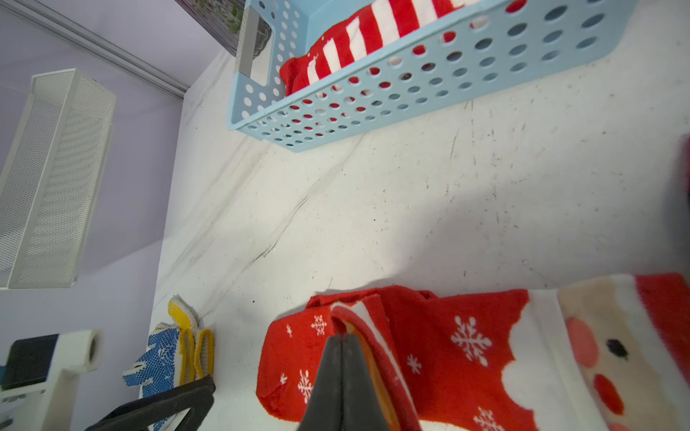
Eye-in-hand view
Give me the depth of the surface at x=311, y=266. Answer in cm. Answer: 25.4 cm.
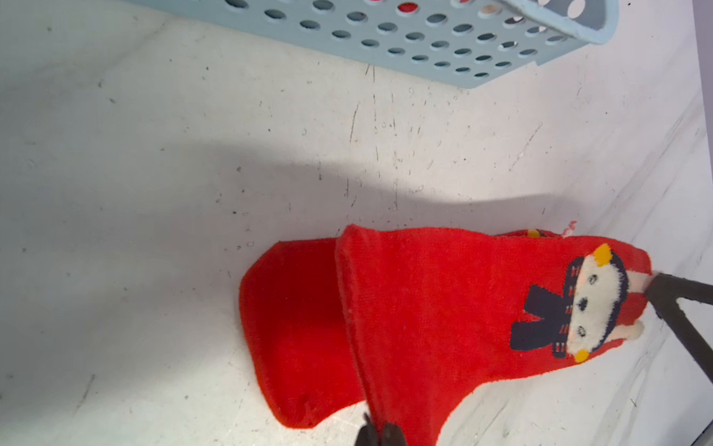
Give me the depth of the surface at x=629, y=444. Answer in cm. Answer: 28.6 cm.
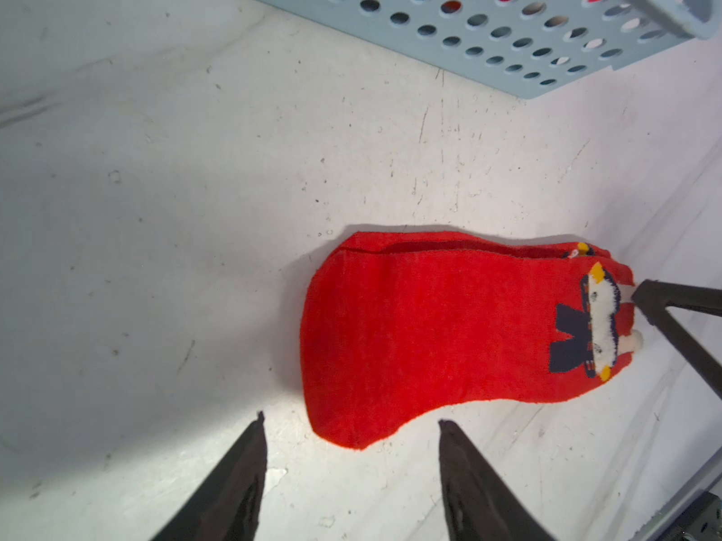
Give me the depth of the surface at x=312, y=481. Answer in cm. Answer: 14.1 cm.
